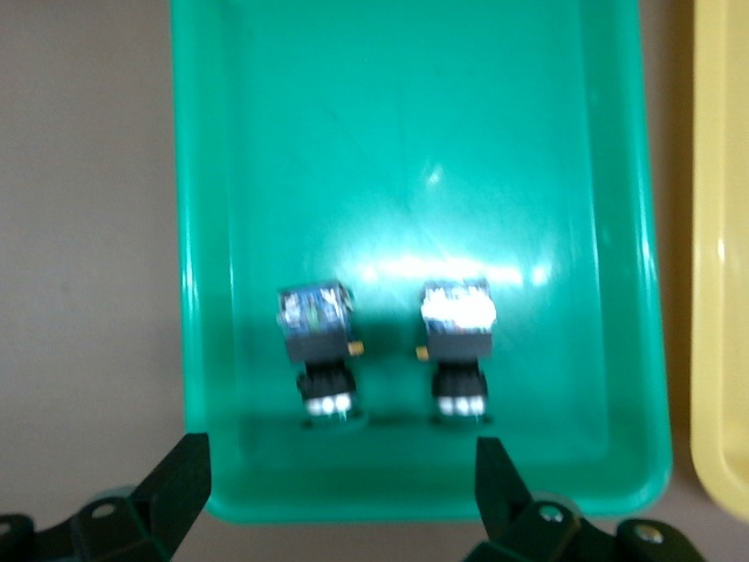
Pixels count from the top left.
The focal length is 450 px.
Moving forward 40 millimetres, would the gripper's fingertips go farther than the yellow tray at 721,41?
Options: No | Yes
No
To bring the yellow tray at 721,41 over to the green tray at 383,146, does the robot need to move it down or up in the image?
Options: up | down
down
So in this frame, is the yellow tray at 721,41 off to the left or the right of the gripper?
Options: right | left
right
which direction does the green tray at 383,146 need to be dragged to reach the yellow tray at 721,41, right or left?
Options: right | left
right
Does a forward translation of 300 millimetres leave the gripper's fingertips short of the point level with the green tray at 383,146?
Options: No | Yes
No
